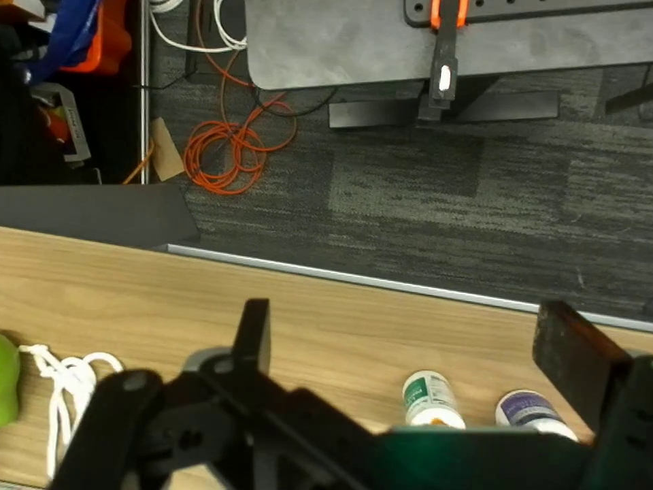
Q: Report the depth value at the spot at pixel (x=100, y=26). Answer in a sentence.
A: The estimated depth of the spot at pixel (x=100, y=26) from the camera is 1.19 m.
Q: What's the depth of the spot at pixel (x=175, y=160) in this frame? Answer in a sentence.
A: In camera coordinates, the spot at pixel (x=175, y=160) has a depth of 1.53 m.
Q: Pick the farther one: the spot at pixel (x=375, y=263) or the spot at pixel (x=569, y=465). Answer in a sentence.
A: From the camera's viewpoint, the farther of the spot at pixel (x=375, y=263) and the spot at pixel (x=569, y=465) is the spot at pixel (x=375, y=263).
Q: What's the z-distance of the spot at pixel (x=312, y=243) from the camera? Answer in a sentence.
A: Relative to the camera, the spot at pixel (x=312, y=243) sits at a depth of 1.53 m.
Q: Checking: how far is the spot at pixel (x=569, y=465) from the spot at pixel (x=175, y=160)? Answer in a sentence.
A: The distance separating the spot at pixel (x=569, y=465) and the spot at pixel (x=175, y=160) is roughly 1.56 m.
